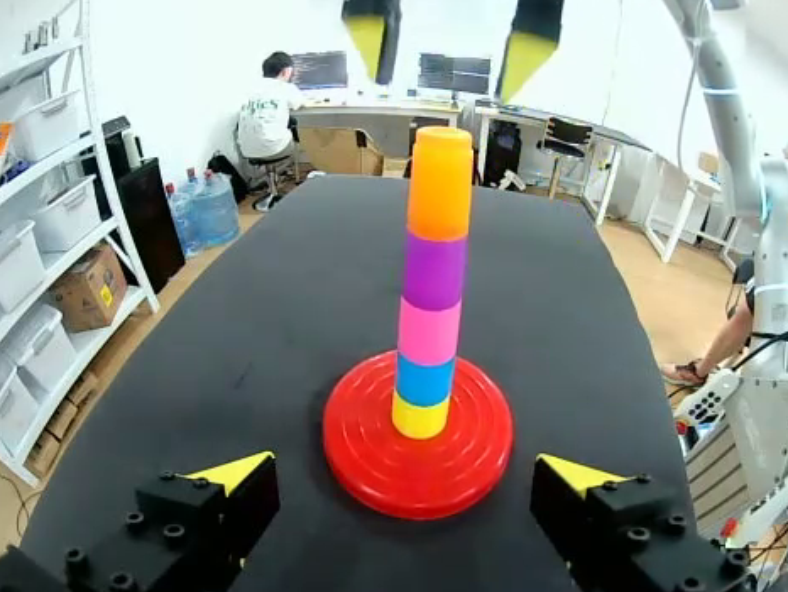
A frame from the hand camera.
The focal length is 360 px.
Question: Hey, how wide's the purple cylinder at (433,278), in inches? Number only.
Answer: 1.3

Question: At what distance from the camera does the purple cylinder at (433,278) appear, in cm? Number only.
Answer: 19.3

